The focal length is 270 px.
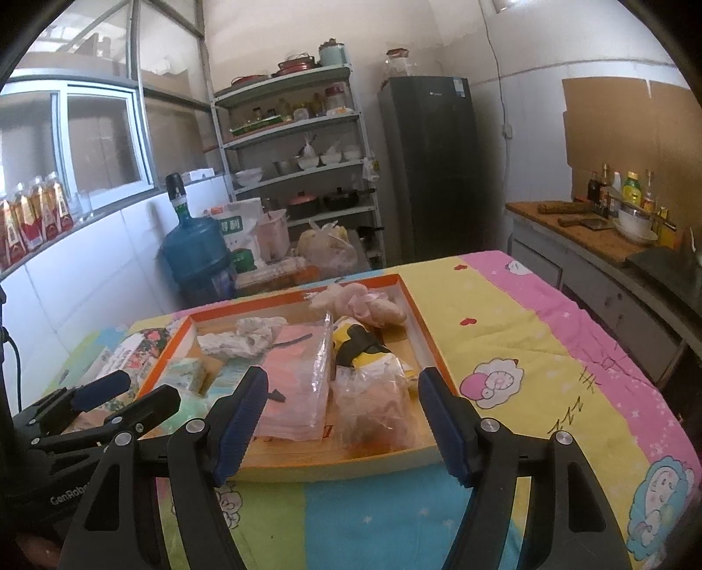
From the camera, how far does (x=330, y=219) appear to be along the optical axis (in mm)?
1945

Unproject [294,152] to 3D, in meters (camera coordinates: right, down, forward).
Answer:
(-0.400, -1.162, 1.877)

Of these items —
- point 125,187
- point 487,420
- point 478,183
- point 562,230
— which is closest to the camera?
point 487,420

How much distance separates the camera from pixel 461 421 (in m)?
0.076

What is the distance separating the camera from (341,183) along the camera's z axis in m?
2.001

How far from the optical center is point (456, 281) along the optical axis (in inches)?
14.06

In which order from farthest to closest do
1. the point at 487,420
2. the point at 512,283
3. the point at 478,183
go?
the point at 478,183
the point at 512,283
the point at 487,420

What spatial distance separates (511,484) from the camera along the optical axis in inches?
1.87

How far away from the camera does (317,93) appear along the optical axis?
1669 millimetres

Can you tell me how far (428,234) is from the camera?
178.3cm

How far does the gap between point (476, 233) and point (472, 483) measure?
2.043 metres

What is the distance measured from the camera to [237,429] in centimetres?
8.0

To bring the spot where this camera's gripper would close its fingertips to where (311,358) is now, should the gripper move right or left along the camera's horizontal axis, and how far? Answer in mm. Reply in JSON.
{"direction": "left", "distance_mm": 25}

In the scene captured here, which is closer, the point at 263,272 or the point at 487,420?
the point at 487,420

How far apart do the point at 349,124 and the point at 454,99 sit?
83.9 centimetres

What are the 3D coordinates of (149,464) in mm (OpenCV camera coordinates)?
(-62, 52, 57)

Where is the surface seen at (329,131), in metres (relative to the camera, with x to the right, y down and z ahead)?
(-0.125, -1.298, 1.796)

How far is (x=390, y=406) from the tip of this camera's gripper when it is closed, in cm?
4.4

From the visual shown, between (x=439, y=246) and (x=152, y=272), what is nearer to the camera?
(x=152, y=272)

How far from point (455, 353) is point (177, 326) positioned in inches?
16.47

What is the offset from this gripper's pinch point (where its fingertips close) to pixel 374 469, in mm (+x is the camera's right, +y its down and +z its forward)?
(18, 71, 18)

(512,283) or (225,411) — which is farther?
(512,283)

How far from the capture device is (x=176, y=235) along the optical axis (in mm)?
862

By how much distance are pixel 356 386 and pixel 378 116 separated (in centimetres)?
221.6

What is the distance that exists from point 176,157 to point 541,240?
1931mm

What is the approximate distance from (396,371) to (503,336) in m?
0.143

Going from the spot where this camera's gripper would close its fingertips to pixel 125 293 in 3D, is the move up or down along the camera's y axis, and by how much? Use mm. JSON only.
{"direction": "up", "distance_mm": 59}
